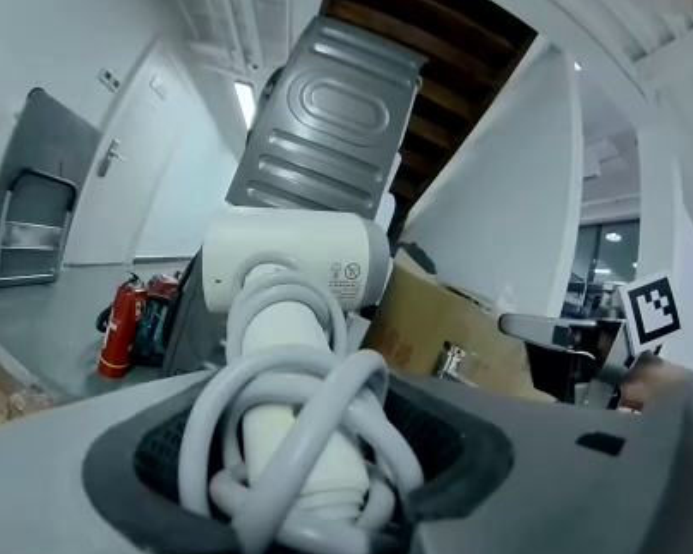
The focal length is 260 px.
the surface at (266, 192) or the surface at (155, 307) nearer to camera
[A] the surface at (266, 192)
[B] the surface at (155, 307)
Answer: A
Can you tell if the surface at (155, 277) is closer to the camera than the surface at (201, 174)?
[A] Yes
[B] No
Answer: A
How far is the surface at (91, 187) from me, looking through this camera?
[A] 2.001 meters
[B] 4.203 meters
[C] 1.380 meters
[D] 2.900 meters
Answer: C
what is distance of the surface at (67, 292) to the camera
[A] 0.816 meters
[B] 1.633 meters
[C] 1.154 meters
[D] 2.310 meters
Answer: C
depth from camera for the surface at (74, 313)
[A] 6.243 meters
[B] 1.041 meters
[C] 3.436 meters
[D] 1.891 meters
Answer: B
Estimate the real-world distance between the surface at (91, 187) and the surface at (74, 313).
[A] 1.095 meters
[B] 0.721 meters
[C] 1.664 meters
Answer: A
